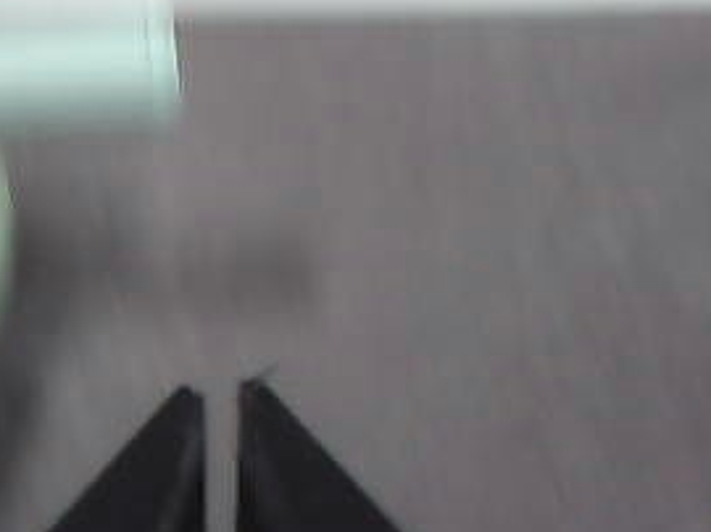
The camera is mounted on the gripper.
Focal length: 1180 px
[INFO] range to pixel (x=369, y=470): 35.9 centimeters
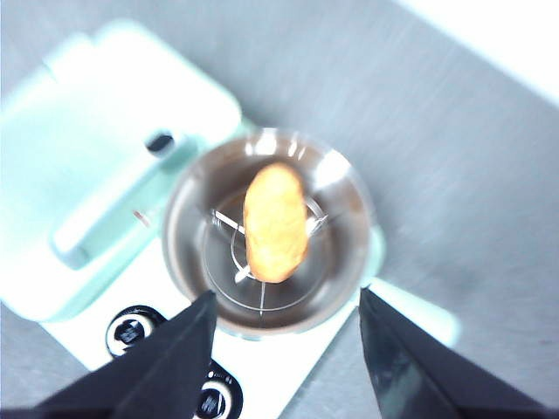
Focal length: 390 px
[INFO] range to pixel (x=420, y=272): 43.0 centimeters
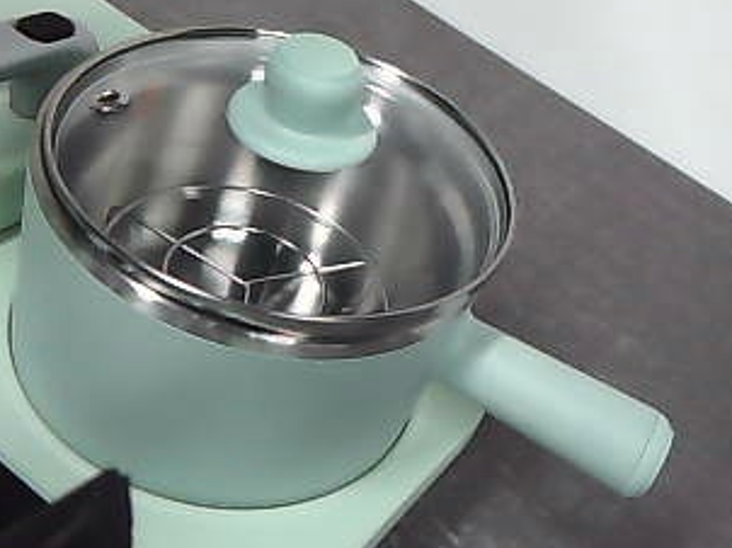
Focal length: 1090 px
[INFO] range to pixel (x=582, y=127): 73.3 centimeters
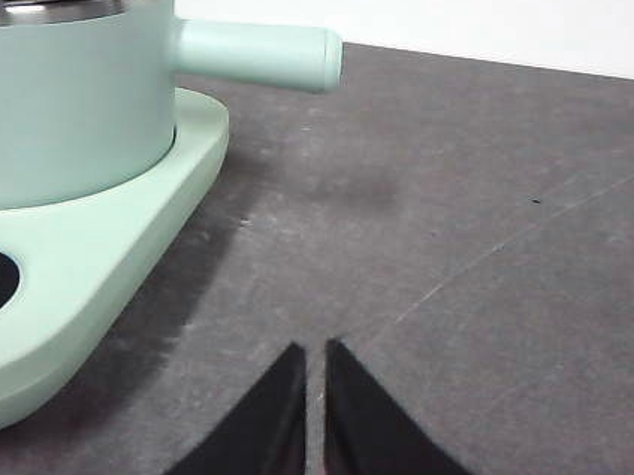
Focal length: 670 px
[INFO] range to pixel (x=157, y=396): 28.3 centimeters
